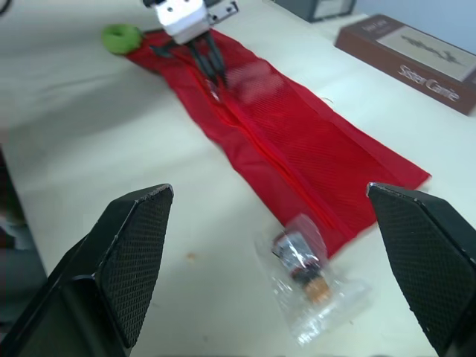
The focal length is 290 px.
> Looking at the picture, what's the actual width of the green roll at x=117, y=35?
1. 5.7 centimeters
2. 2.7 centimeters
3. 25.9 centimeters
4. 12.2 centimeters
1
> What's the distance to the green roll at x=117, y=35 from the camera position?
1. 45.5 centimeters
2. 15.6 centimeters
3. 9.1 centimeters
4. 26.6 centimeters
1
